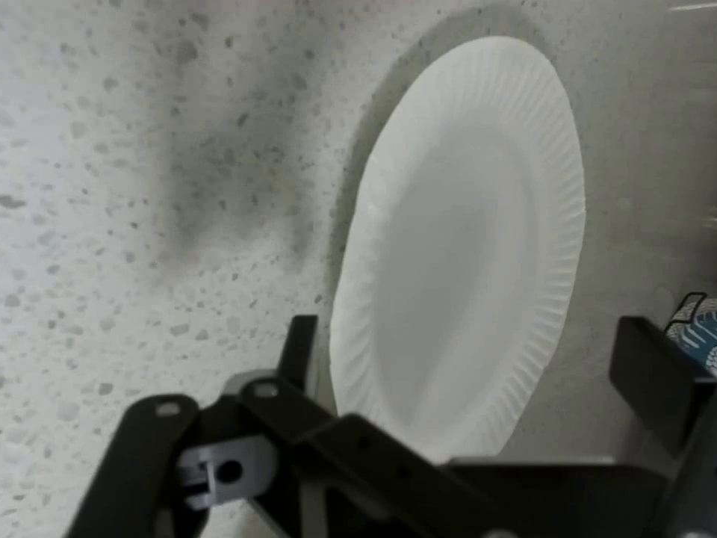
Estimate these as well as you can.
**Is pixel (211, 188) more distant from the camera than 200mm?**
no

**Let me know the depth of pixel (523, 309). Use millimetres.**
322mm

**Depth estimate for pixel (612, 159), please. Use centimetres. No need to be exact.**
41cm

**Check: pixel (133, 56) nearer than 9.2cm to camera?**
no

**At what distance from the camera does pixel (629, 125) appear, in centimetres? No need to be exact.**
42cm

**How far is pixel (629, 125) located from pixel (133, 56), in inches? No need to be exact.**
16in

